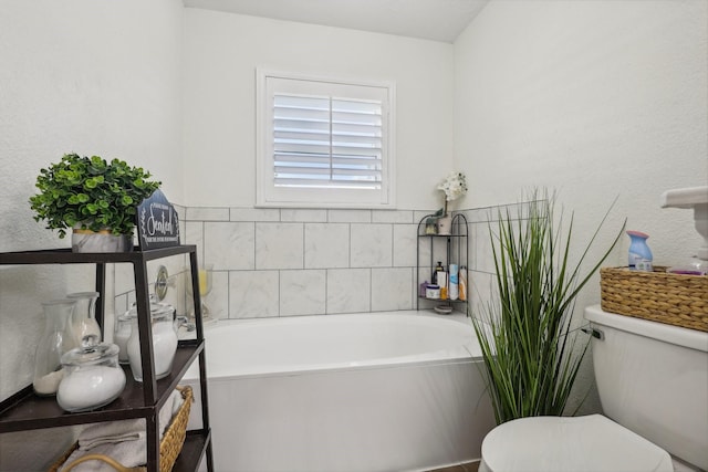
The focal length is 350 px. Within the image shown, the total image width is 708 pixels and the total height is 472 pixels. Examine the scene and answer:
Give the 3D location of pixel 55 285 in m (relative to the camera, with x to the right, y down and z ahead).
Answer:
(-0.75, 0.13, 0.88)

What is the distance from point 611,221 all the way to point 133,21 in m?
2.07

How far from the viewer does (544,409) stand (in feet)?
4.13

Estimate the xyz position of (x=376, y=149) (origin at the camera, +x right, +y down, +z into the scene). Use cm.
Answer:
(16, -60, 242)

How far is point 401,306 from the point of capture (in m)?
2.47

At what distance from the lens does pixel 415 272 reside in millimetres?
2488

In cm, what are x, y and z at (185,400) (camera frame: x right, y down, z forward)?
(-48, 47, 100)

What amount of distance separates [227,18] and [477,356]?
7.97ft

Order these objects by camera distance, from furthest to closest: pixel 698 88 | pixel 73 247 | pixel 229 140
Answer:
pixel 229 140, pixel 698 88, pixel 73 247

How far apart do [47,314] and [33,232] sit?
226 millimetres

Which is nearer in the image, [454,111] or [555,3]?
[555,3]

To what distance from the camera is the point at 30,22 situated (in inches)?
31.7

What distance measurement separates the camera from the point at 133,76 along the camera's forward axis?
4.68 feet

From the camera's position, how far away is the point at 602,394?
3.64ft

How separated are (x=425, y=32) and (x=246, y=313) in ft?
7.41

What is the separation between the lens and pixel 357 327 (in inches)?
90.0

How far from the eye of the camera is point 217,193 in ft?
7.23

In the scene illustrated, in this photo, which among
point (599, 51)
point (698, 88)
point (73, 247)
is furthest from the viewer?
point (599, 51)

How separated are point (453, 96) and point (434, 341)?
175cm

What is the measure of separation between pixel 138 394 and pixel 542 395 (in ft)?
4.18

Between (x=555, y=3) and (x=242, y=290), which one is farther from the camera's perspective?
(x=242, y=290)

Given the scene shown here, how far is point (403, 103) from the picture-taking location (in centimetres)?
249

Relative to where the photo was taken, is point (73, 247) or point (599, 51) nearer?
point (73, 247)
